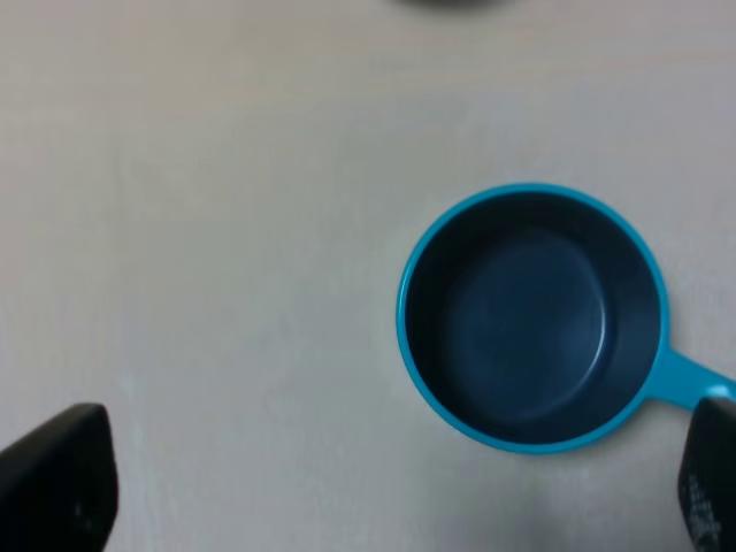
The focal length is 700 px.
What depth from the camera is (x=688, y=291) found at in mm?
334

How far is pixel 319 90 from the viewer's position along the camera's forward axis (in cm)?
36.0

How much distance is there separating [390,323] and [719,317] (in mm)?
154

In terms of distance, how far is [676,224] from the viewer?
0.34 metres

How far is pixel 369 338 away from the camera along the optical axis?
341mm

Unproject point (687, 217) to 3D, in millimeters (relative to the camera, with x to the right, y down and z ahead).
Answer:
(154, -26, 339)

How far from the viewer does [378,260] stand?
13.64 inches

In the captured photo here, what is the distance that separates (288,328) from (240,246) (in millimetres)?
48

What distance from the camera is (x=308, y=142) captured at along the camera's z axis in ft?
1.17

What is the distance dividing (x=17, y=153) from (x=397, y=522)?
0.863ft

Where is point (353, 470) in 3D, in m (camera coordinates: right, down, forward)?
(-0.006, 0.095, 0.334)

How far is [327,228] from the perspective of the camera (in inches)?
13.79

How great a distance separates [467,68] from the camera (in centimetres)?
35.7

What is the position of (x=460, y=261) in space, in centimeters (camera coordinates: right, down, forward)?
(4.6, -0.5, 33.9)

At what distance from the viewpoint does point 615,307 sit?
33.3 cm

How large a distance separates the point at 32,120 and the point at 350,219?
171 millimetres

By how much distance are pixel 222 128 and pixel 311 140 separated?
0.151 feet

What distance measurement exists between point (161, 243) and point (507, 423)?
0.19 metres
